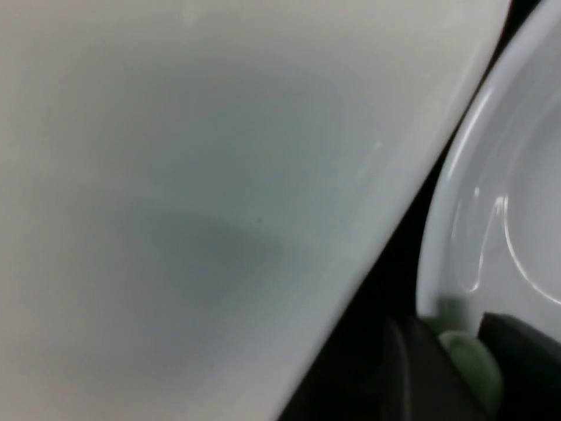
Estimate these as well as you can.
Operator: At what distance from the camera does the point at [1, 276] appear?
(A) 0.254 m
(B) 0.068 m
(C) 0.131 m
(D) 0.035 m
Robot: C
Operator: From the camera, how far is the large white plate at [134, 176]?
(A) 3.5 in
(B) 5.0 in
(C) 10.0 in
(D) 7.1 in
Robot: B
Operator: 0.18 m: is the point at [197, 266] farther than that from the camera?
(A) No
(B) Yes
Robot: A
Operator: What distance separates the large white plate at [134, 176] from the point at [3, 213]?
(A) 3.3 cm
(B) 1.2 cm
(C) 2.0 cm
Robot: A
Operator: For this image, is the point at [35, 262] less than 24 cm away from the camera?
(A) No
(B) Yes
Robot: B
